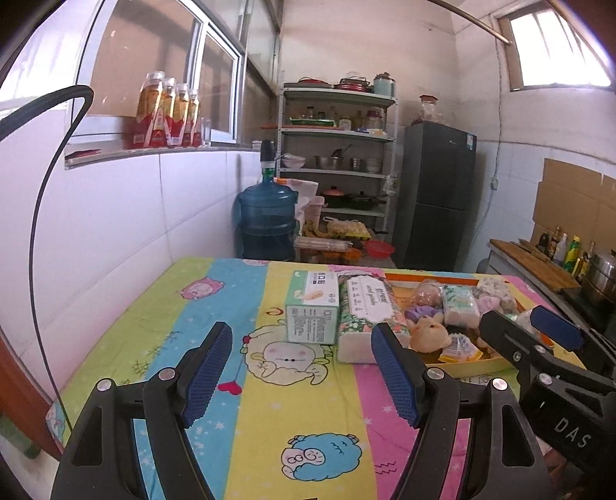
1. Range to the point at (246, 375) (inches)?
Around 9.9 in
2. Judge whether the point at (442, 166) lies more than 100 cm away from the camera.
Yes
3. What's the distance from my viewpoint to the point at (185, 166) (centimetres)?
Around 54.6 cm
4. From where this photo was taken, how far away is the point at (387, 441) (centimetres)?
Around 17.5 cm
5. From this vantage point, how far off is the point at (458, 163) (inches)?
Around 61.6 in
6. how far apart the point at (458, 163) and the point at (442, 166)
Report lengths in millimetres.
Around 168 mm
